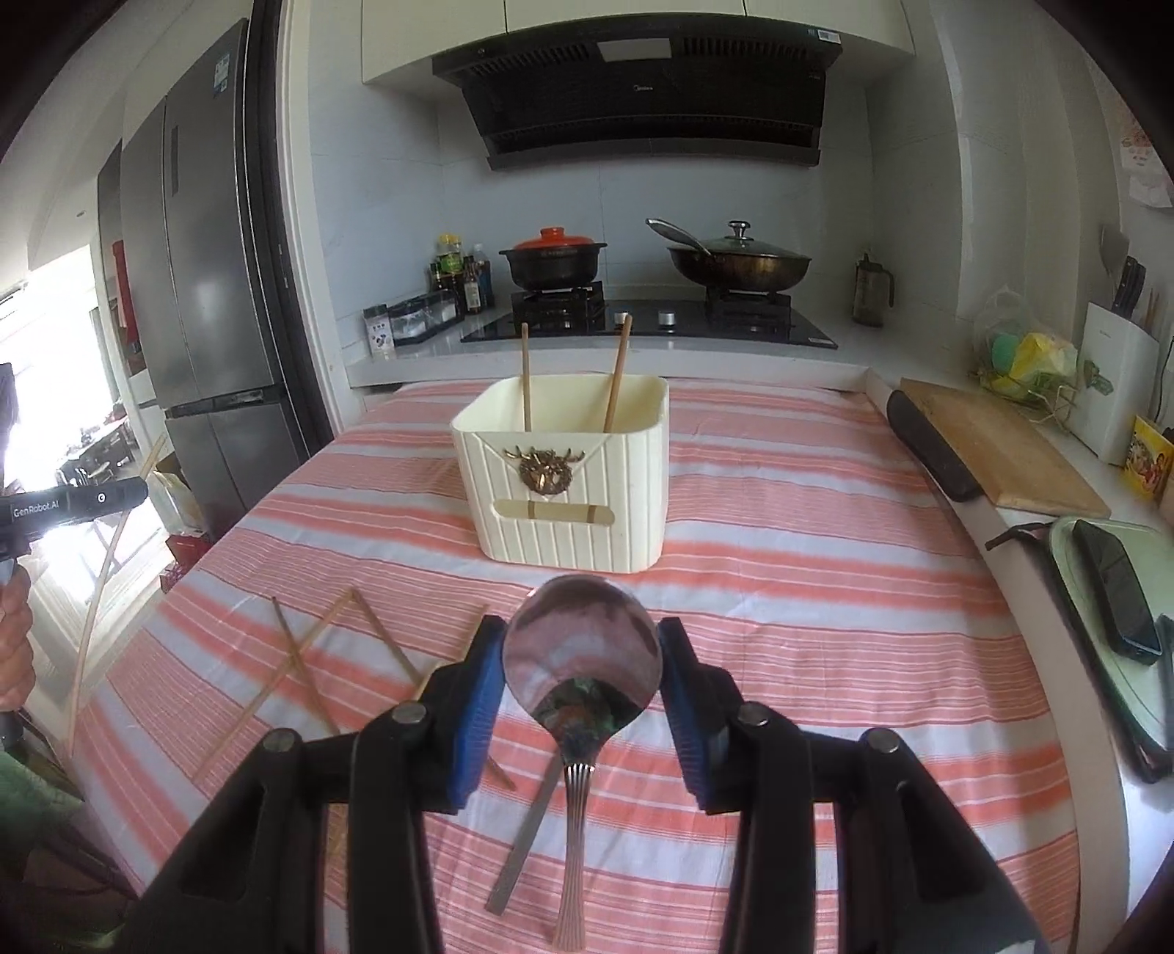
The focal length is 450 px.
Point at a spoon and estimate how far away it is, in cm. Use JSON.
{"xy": [580, 654], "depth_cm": 11.3}
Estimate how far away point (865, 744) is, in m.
0.061
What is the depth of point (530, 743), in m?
0.249
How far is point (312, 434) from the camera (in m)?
0.915
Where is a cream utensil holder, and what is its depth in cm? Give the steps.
Position in the image: (569, 494)
Opposite edges: (461, 473), (668, 473)
Apparent size = 668 - 461 = 207 px
Physical size ≈ 15.9 cm
Distance from the camera = focal length × physical size / apparent size = 450 × 15.9 / 207 = 34.6 cm
